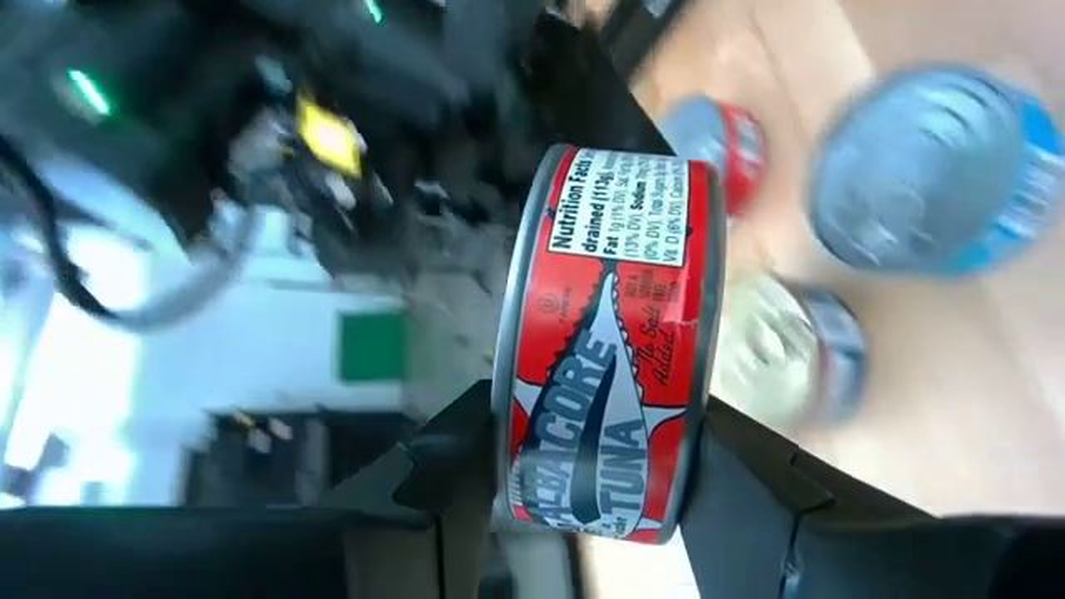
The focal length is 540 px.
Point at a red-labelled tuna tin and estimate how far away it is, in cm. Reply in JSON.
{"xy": [614, 333], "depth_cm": 8.3}
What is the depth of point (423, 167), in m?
0.18
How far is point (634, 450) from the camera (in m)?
0.09
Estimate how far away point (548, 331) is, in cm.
8.4
